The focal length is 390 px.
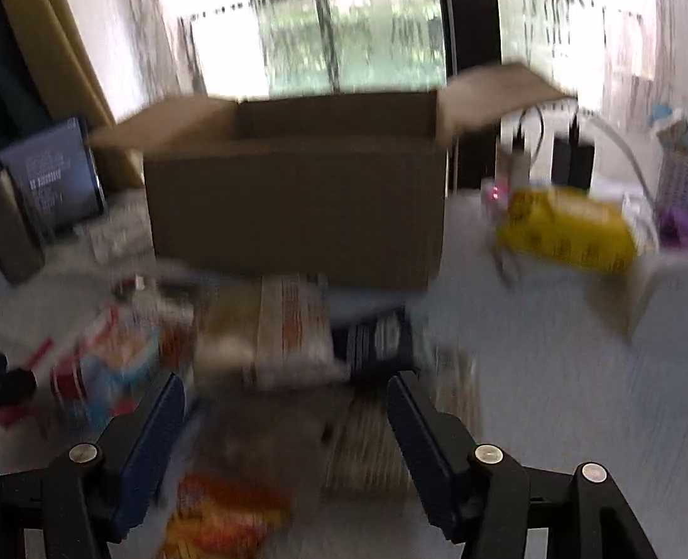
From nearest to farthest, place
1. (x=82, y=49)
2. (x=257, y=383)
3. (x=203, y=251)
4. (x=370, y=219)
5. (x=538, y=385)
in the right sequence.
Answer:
(x=257, y=383)
(x=538, y=385)
(x=370, y=219)
(x=203, y=251)
(x=82, y=49)

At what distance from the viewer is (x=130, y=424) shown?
0.266 ft

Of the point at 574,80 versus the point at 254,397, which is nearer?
the point at 254,397

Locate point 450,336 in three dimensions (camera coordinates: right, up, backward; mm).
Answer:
(84, -43, -292)

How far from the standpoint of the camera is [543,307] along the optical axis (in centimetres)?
30.1

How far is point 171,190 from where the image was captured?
318mm

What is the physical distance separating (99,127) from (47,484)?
1.919 feet

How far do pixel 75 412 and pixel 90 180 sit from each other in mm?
425

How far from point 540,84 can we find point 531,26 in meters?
0.224

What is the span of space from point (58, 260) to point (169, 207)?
0.814ft

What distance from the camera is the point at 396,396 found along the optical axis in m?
0.110

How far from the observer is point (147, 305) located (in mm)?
289

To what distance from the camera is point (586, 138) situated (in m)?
0.366

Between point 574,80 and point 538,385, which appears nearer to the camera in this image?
point 538,385

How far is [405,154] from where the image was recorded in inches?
10.53

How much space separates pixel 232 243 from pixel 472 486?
0.293 meters

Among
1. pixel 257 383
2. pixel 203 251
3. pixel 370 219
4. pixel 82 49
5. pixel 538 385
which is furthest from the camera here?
pixel 82 49

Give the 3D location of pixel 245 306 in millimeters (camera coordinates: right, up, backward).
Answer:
(-68, -19, -265)

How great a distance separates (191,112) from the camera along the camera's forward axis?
16.61 inches

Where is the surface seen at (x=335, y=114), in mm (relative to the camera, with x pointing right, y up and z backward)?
(-7, 218, -484)

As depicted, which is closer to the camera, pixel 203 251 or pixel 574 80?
pixel 203 251

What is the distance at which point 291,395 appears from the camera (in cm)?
21.1

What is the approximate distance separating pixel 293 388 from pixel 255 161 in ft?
0.588
